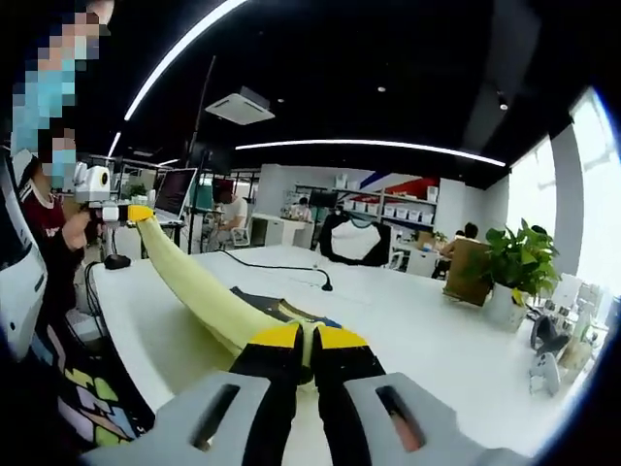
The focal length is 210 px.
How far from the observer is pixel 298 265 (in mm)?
912

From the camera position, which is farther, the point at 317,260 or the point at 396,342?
the point at 317,260

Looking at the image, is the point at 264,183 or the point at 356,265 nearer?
the point at 356,265

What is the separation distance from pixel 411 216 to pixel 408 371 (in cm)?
494.1

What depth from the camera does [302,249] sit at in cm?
133.3

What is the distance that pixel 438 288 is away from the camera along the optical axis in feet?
2.629

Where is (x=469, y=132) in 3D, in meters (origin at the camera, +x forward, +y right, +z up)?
(2.312, 2.678, 1.663)

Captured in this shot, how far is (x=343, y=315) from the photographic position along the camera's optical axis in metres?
0.489

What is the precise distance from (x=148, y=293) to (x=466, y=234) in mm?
3142

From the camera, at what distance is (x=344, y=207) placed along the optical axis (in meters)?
5.511

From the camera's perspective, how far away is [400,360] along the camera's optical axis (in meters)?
0.305

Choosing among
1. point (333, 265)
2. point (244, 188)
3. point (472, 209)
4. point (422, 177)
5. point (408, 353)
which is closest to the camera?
point (408, 353)

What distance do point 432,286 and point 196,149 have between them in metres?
2.420

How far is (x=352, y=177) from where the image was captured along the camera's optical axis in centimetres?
556.2

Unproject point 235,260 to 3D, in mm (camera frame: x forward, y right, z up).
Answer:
(801, -300, -116)

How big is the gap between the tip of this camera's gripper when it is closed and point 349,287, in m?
0.615

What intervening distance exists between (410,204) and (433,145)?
1.812 meters

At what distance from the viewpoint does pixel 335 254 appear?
1241mm

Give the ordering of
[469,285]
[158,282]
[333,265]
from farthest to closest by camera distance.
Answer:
[333,265] → [469,285] → [158,282]

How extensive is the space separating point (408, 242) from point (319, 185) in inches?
133.50

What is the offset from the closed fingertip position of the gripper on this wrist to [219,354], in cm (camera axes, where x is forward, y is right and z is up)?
(13.5, -15.2, -14.0)

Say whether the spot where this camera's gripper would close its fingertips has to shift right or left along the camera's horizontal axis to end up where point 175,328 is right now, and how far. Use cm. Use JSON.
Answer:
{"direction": "left", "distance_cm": 25.5}

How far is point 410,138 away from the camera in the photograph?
3.413m

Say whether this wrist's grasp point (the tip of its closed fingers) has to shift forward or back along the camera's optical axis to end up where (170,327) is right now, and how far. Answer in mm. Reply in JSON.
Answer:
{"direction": "forward", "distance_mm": 155}

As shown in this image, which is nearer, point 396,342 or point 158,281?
point 396,342

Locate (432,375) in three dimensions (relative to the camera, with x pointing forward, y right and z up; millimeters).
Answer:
(249, 222, -256)

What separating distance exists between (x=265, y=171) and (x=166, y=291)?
6.725 meters
